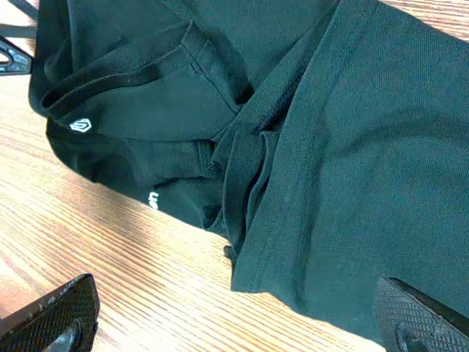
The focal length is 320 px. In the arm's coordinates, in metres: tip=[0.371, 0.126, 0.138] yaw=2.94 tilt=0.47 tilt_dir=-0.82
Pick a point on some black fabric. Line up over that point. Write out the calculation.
Black fabric: pixel (310, 125)
Going straight down, the gripper lands at: (318, 197)
Offset right in the picture ≈ -0.006 m
Offset up in the picture ≈ 0.048 m
Picture right, in the arm's axes = (cos(yaw), sin(yaw)) = (cos(2.94), sin(2.94)) = (-0.980, 0.200)
Picture up, in the arm's axes = (-sin(yaw), cos(yaw)) = (-0.200, -0.980)
Move = offset right × picture right + offset up × picture up = -0.006 × (-0.980, 0.200) + 0.048 × (-0.200, -0.980) = (-0.004, -0.048) m
Goal = tip + move = (0.371, 0.126) + (-0.004, -0.048) = (0.367, 0.078) m
Length of the move = √((-0.004)² + (-0.048)²) = 0.048 m
Lined up already (within 0.02 m)? 0.048 ≥ 0.02, so no
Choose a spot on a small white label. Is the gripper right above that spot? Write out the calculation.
Small white label: pixel (82, 125)
Going straight down, the gripper lands at: (318, 197)
Offset right in the picture ≈ -0.198 m
Offset up in the picture ≈ 0.046 m
Picture right, in the arm's axes = (cos(yaw), sin(yaw)) = (cos(2.94), sin(2.94)) = (-0.980, 0.200)
Picture up, in the arm's axes = (-sin(yaw), cos(yaw)) = (-0.200, -0.980)
Move = offset right × picture right + offset up × picture up = -0.198 × (-0.980, 0.200) + 0.046 × (-0.200, -0.980) = (0.185, -0.085) m
Goal = tip + move = (0.371, 0.126) + (0.185, -0.085) = (0.556, 0.041) m
Length of the move = √(0.185² + (-0.085)²) = 0.204 m
Lined up (within 0.02 m)? 0.204 ≥ 0.02, so no
